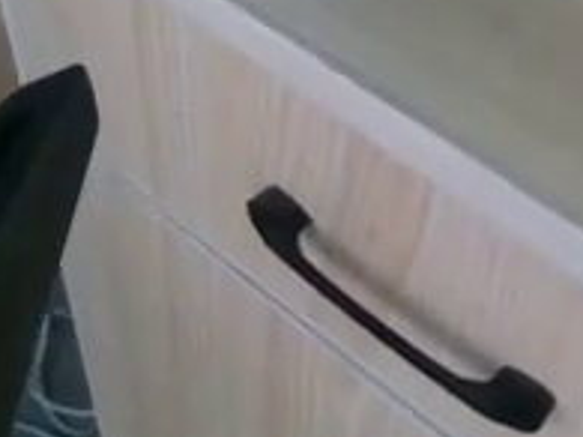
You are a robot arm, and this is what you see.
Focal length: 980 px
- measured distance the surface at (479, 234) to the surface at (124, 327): 333 mm
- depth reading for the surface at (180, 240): 437 mm
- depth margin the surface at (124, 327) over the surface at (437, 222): 282 mm
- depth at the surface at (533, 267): 282 mm
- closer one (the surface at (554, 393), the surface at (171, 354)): the surface at (554, 393)
